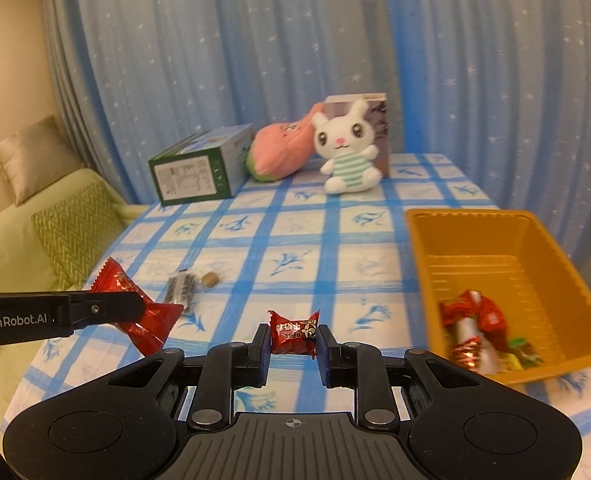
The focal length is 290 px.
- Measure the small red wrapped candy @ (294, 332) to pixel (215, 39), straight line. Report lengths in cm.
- Just about 101.1 cm.
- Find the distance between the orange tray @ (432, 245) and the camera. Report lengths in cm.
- I'd estimate 39.5 cm.
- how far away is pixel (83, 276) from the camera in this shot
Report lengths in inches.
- Close to 40.9 in.
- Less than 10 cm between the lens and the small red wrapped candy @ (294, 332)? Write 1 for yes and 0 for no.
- 0
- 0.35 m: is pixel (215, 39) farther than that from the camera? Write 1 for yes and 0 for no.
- 1
